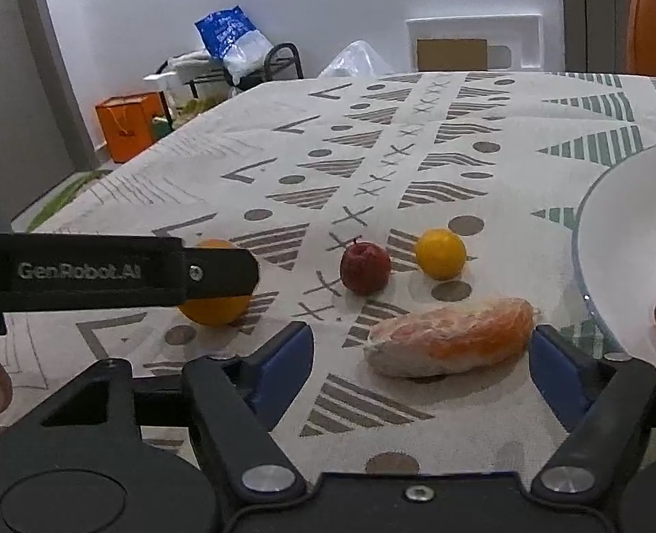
Operator: For this image, determine the depth of point (544, 374). Answer in a sentence.
Robot: The image puts point (544, 374) at a depth of 112 millimetres.
Operator: Given point (75, 100) and point (438, 432), return the one closer to the camera. Answer in a sentence.
Robot: Depth-wise, of point (75, 100) and point (438, 432), the nearer is point (438, 432).
Operator: Distance between point (544, 374) and point (74, 403) please
Answer in a sentence.
Robot: Point (74, 403) lies at a distance from point (544, 374) of about 101 millimetres.
Operator: how far point (377, 155) from point (437, 198)
Answer in a sentence.
Robot: Going straight from point (377, 155) to point (437, 198) covers 91 millimetres.
Operator: Okay, point (377, 155) versus point (164, 521): which one's closer to the camera? Answer in a sentence.
Robot: For point (377, 155) versus point (164, 521), closer to the camera is point (164, 521).
Operator: I'd like to know how much farther point (437, 198) is than point (74, 403) from where the camera is. Answer in a sentence.
Robot: The depth gap between point (74, 403) and the farther point (437, 198) is 197 millimetres.
Operator: Can you estimate how far point (438, 432) is from point (75, 100)? Answer in a sentence.
Robot: Going straight from point (75, 100) to point (438, 432) covers 2858 millimetres.
